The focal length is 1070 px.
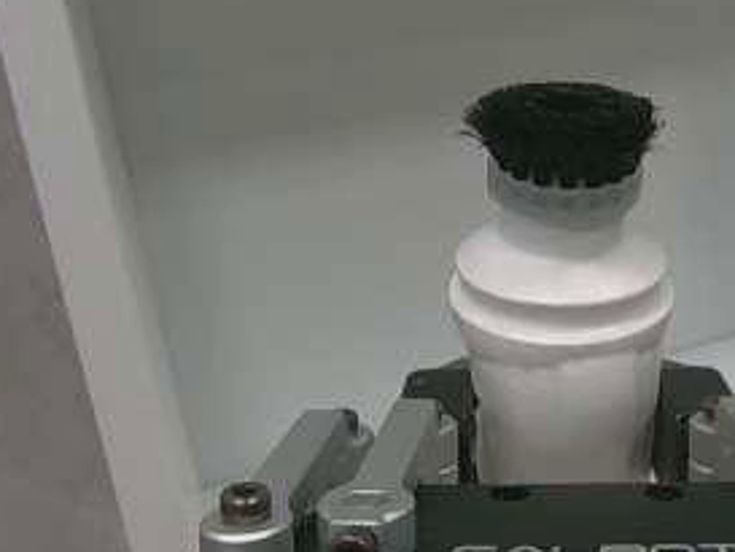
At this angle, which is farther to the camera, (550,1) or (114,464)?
(550,1)

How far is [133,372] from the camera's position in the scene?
0.30 meters

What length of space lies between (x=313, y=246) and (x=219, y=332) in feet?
0.15

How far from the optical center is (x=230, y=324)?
404mm

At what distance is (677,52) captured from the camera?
1.329ft

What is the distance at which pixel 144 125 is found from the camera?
37.5 cm

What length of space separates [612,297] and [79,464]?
0.29 m

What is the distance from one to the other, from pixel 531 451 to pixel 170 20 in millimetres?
235

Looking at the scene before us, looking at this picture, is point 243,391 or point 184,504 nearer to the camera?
point 184,504

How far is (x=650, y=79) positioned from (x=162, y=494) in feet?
0.78

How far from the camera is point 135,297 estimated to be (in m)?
0.30

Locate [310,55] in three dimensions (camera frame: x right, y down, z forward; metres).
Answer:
(-0.020, -0.080, 0.379)

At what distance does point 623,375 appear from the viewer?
0.589ft

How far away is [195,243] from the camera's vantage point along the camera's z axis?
0.39 metres

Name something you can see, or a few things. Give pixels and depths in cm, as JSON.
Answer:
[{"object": "bottle", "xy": [566, 297], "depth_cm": 17.4}]

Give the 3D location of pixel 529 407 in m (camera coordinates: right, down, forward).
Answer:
(0.028, 0.023, 0.183)

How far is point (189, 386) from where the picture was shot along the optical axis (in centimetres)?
40.8
